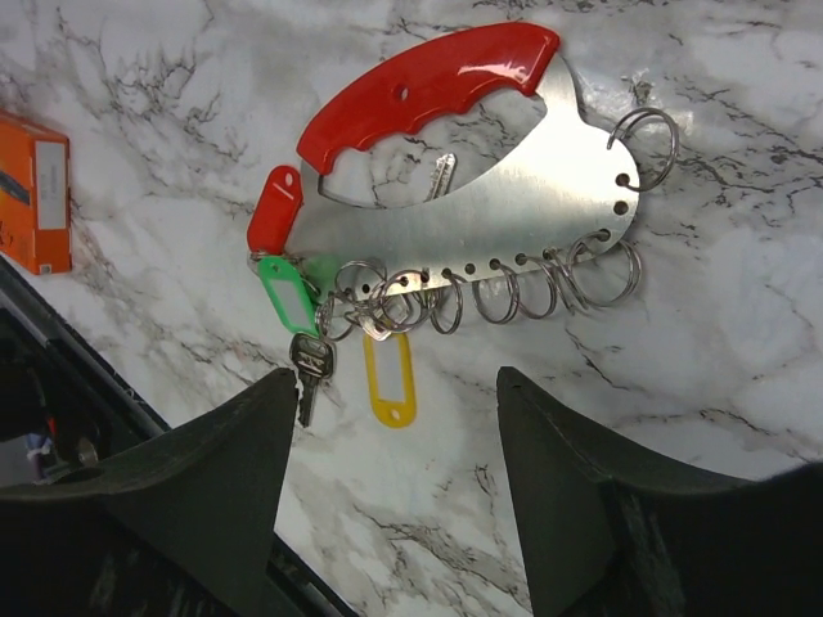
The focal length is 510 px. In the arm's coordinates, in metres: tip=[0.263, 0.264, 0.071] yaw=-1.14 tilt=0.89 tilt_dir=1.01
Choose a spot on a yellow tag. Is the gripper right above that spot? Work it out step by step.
Yellow tag: pixel (390, 372)
Where the gripper would land: (482, 340)
Offset right in the picture ≈ -0.044 m
Offset up in the picture ≈ -0.019 m
Picture right, in the arm's axes = (cos(yaw), sin(yaw)) = (cos(-1.14), sin(-1.14)) = (0.418, -0.909)
Picture up, in the arm's axes = (-sin(yaw), cos(yaw)) = (0.909, 0.418)
Move = offset right × picture right + offset up × picture up = -0.044 × (0.418, -0.909) + (-0.019) × (0.909, 0.418) = (-0.036, 0.032) m
Goal = tip + move = (0.263, 0.264) + (-0.036, 0.032) = (0.227, 0.296) m
Distance to move = √((-0.036)² + 0.032²) = 0.048 m
Lined up (within 0.02 m)? 0.048 ≥ 0.02, so no
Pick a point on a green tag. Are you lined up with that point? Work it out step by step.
Green tag: pixel (280, 279)
Where the gripper would land: (482, 340)
Offset right in the picture ≈ -0.089 m
Offset up in the picture ≈ 0.021 m
Picture right, in the arm's axes = (cos(yaw), sin(yaw)) = (cos(-1.14), sin(-1.14)) = (0.418, -0.909)
Picture up, in the arm's axes = (-sin(yaw), cos(yaw)) = (0.909, 0.418)
Move = offset right × picture right + offset up × picture up = -0.089 × (0.418, -0.909) + 0.021 × (0.909, 0.418) = (-0.018, 0.090) m
Goal = tip + move = (0.263, 0.264) + (-0.018, 0.090) = (0.245, 0.354) m
Distance to move = √((-0.018)² + 0.090²) = 0.092 m
Lined up (within 0.02 m)? 0.092 ≥ 0.02, so no
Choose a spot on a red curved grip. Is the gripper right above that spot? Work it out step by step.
Red curved grip: pixel (439, 77)
Where the gripper would land: (482, 340)
Offset right in the picture ≈ -0.014 m
Offset up in the picture ≈ 0.097 m
Picture right, in the arm's axes = (cos(yaw), sin(yaw)) = (cos(-1.14), sin(-1.14)) = (0.418, -0.909)
Picture up, in the arm's axes = (-sin(yaw), cos(yaw)) = (0.909, 0.418)
Move = offset right × picture right + offset up × picture up = -0.014 × (0.418, -0.909) + 0.097 × (0.909, 0.418) = (0.082, 0.053) m
Goal = tip + move = (0.263, 0.264) + (0.082, 0.053) = (0.345, 0.317) m
Distance to move = √(0.082² + 0.053²) = 0.098 m
Lined up (within 0.02 m)? 0.098 ≥ 0.02, so no
